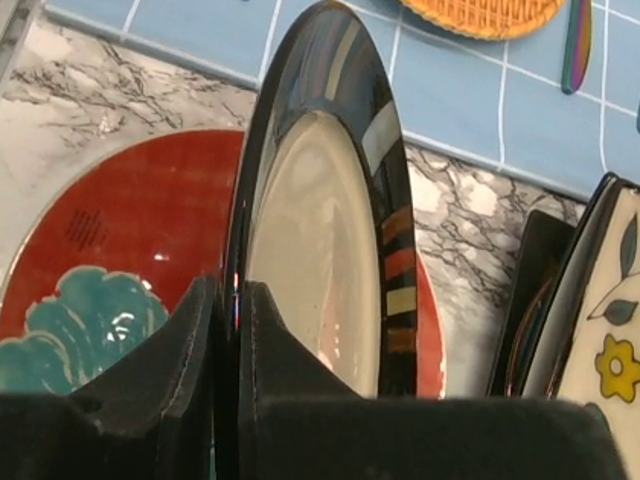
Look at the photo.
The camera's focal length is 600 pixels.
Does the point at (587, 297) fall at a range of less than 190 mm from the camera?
No.
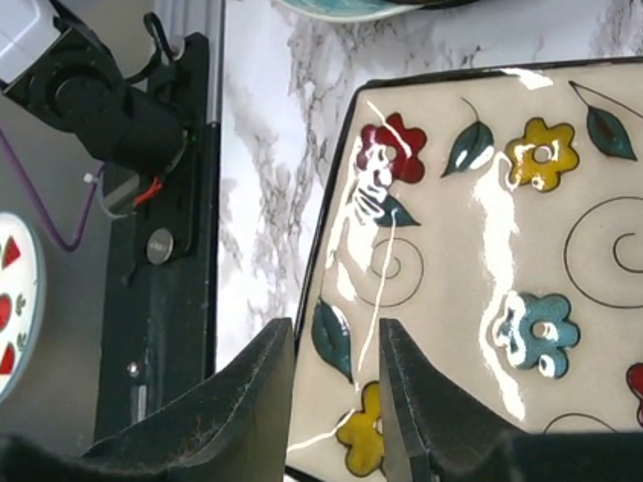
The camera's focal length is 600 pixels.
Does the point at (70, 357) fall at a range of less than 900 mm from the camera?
Yes.
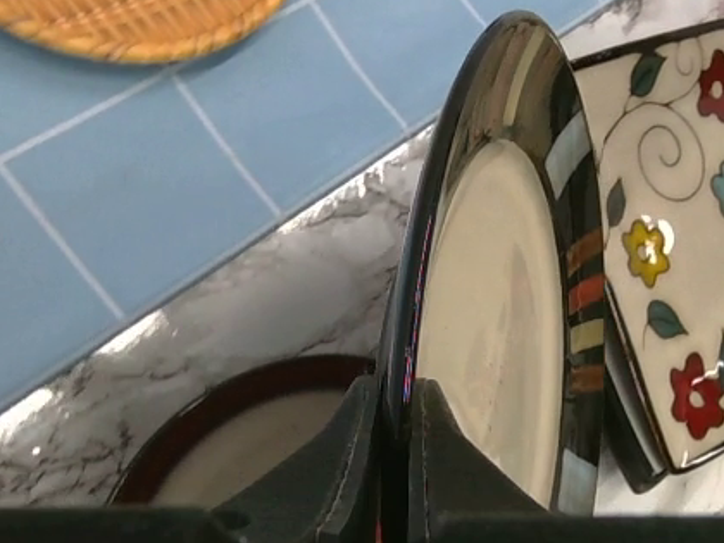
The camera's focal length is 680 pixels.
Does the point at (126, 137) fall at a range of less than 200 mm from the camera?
No.
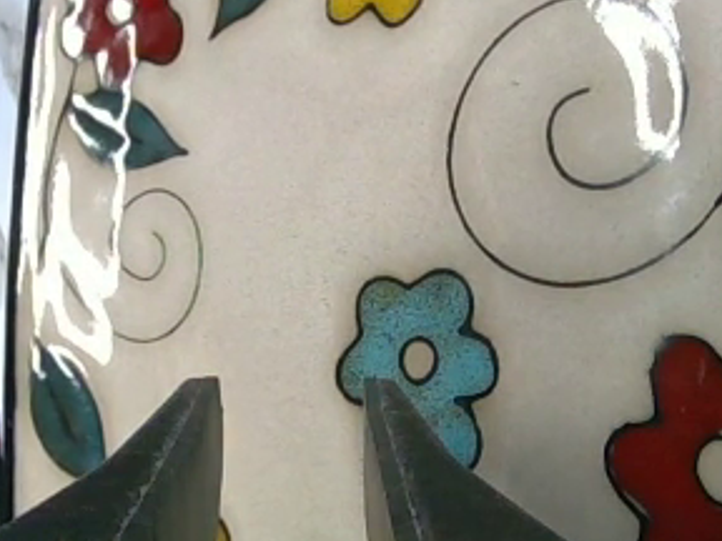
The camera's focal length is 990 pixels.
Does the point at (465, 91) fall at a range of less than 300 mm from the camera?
Yes.
